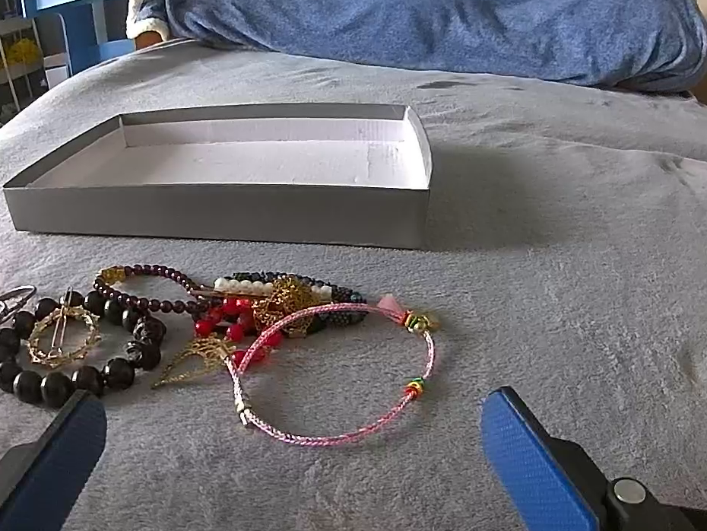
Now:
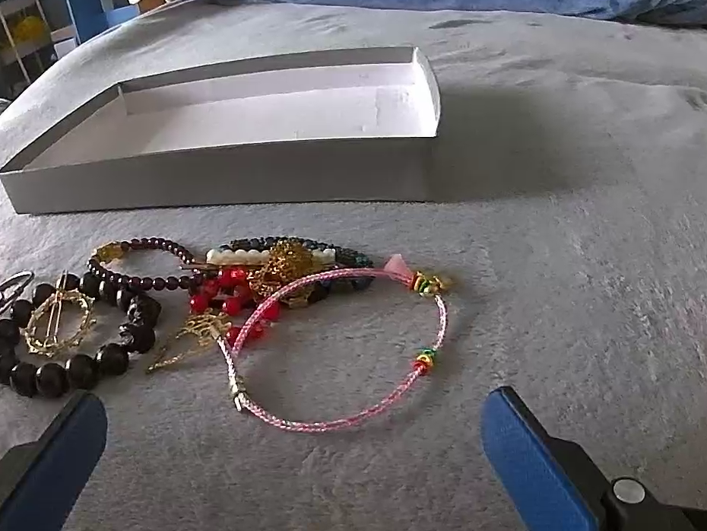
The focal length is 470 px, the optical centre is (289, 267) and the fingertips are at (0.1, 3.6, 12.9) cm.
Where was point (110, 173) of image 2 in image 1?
[114, 199]
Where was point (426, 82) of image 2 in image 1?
[417, 140]
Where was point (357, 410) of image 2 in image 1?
[355, 428]
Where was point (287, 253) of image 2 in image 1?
[290, 287]
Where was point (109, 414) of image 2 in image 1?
[113, 420]
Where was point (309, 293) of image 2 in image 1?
[308, 324]
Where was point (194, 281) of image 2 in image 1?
[200, 307]
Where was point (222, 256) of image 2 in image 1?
[229, 285]
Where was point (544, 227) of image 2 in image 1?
[523, 277]
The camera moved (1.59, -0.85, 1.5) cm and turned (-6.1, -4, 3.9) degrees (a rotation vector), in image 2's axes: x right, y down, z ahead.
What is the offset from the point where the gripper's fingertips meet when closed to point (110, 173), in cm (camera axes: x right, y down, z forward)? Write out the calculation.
Same point in image 1: (114, 199)
Lens distortion: too large to triangulate
Depth by eye ~ 25.9 cm
Right of the camera ~ -10.6 cm
Down from the camera ~ -5.5 cm
Offset = (right, down, depth) - fingertips = (-10.6, -5.5, 25.9) - (0.1, 3.6, 12.9) = (-10.7, -9.1, 13.0) cm
Between the fingers? no
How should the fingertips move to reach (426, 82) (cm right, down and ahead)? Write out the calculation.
Same point in image 1: (417, 140)
Lens distortion: too large to triangulate
Depth by eye ~ 29.7 cm
Right of the camera ~ 9.5 cm
Down from the camera ~ -12.8 cm
Offset = (right, down, depth) - fingertips = (9.5, -12.8, 29.7) - (0.1, 3.6, 12.9) = (9.4, -16.4, 16.8) cm
Between the fingers? no
